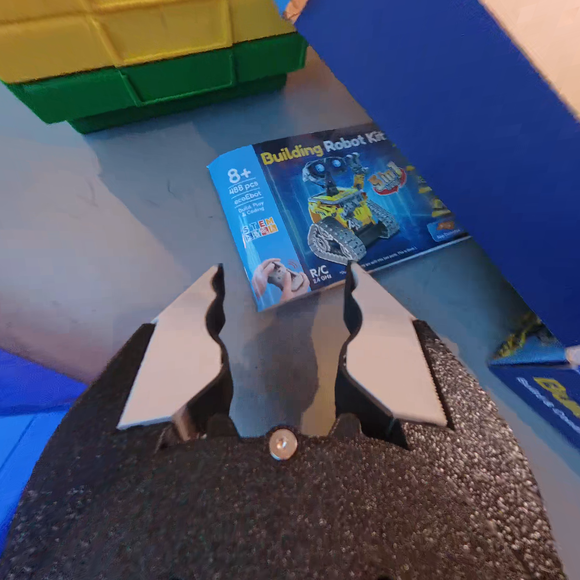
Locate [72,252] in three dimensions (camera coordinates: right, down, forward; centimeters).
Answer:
(-15.7, -2.7, 17.5)

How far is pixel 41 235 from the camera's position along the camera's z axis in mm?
176

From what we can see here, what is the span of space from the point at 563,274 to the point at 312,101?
9.33 inches

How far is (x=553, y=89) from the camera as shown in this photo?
0.074 meters

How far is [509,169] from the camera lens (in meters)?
0.096

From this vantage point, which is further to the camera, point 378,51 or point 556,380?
point 556,380

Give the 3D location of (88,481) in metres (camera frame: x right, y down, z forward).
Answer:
(-0.041, 0.039, 0.050)

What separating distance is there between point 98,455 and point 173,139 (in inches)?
9.24

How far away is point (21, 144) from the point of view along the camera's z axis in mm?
194

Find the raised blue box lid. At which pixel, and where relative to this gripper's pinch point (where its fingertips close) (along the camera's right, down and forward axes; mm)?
(455, 110), offset (65, -57, -57)

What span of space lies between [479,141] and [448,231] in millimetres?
118

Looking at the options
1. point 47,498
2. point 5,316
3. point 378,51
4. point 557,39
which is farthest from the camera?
point 5,316

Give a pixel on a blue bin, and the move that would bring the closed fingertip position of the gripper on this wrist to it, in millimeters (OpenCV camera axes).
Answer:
(28, 408), offset (-94, 57, -65)

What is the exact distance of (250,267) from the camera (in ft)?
0.572

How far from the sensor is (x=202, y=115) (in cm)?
21.9

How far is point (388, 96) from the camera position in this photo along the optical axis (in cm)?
11.2

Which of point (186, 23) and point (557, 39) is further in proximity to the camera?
point (186, 23)

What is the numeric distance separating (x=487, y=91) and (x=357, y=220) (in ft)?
0.354

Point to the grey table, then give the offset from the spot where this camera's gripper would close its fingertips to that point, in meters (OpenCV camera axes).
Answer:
(103, 244), offset (-0.137, -0.019, 0.026)

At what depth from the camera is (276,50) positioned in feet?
0.613
